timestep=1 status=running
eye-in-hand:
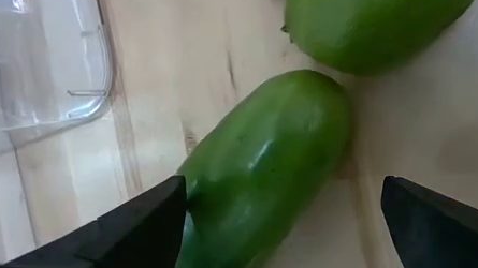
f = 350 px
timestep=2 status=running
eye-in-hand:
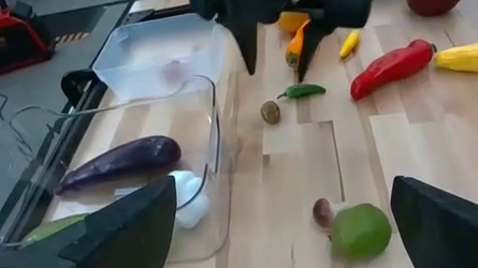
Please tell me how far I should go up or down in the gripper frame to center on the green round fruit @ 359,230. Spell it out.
down by twelve centimetres
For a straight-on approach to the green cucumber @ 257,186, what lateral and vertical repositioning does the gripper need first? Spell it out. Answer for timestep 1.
left by one centimetre; up by zero centimetres
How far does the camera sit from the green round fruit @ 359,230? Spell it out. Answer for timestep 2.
twenty-nine centimetres
